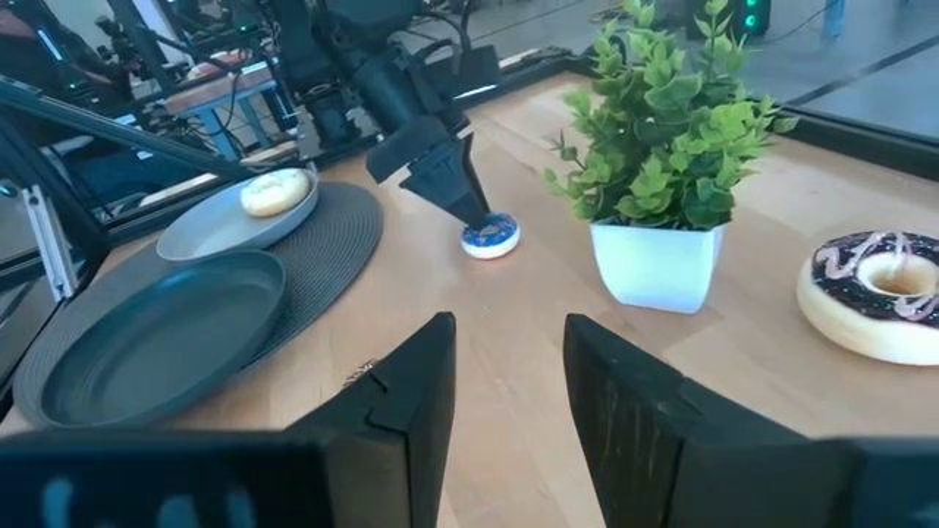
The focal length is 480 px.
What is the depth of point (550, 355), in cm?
28.9
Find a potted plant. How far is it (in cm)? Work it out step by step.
Pixel: (677, 129)
Edges: (566, 95), (737, 184)
Apparent span = sqrt((737 - 566)^2 + (184 - 95)^2) = 193 px
Physical span: about 8.8 cm
Depth = focal length * physical span / apparent span = 480 * 8.8 / 193 = 21.9 cm
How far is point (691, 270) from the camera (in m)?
0.258
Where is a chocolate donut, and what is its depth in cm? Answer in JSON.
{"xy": [866, 292], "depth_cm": 23.1}
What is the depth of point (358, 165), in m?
0.632
